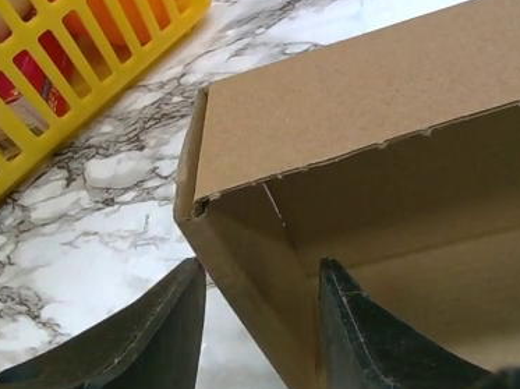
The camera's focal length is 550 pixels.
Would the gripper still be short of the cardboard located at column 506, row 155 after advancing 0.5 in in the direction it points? Yes
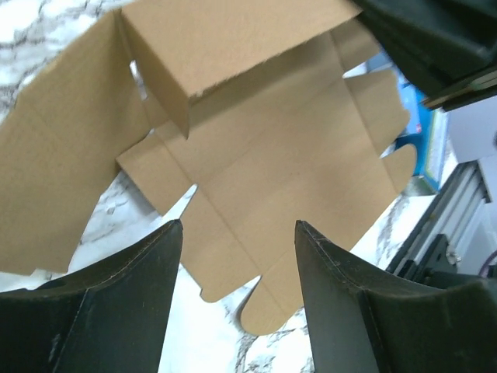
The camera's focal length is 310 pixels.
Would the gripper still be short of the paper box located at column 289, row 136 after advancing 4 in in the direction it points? Yes
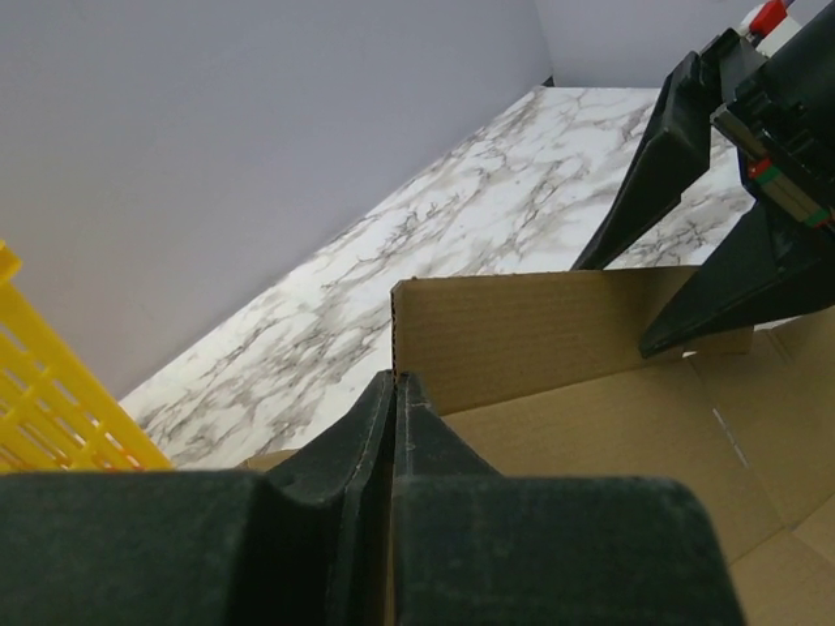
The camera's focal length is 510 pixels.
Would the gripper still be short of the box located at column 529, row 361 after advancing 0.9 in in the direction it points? Yes
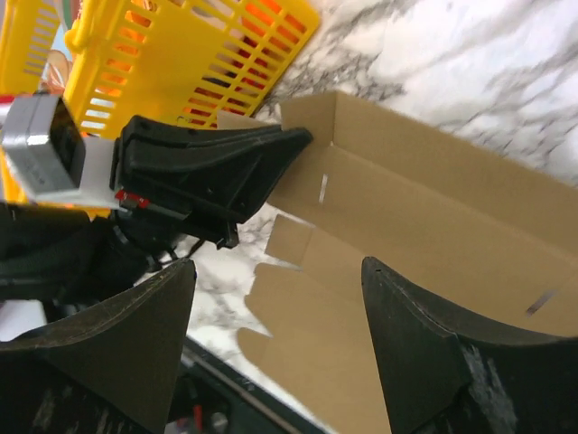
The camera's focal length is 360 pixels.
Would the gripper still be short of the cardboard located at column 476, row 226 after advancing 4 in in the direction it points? No
